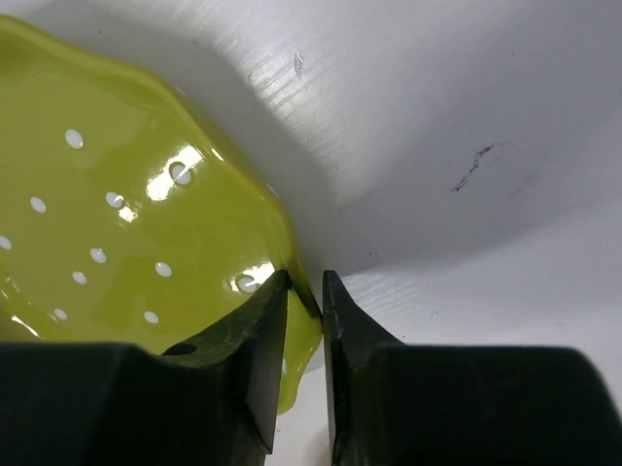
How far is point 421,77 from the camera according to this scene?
0.355 ft

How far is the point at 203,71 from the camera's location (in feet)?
0.394

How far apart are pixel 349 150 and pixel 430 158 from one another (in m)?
0.025

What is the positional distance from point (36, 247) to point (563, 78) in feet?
0.684

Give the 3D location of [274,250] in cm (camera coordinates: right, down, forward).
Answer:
(-1.7, 0.8, 14.5)

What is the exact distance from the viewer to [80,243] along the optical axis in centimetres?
16.2

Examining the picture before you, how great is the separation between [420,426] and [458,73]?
3.99 inches

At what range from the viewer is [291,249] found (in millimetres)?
140

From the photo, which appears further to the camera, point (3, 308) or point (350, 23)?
point (3, 308)

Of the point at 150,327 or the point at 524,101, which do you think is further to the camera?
the point at 150,327

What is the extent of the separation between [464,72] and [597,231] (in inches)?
2.63

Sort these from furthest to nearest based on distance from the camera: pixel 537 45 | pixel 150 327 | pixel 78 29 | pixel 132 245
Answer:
pixel 150 327
pixel 132 245
pixel 78 29
pixel 537 45

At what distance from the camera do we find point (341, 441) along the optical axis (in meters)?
0.071

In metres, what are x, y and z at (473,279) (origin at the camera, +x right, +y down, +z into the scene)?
(0.056, 0.017, 0.137)

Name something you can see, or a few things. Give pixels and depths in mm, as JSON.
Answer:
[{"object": "yellow-green dotted plate", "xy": [127, 223], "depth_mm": 151}]

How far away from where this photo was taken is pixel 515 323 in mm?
143

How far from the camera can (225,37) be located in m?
0.114

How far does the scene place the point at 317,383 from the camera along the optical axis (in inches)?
7.27
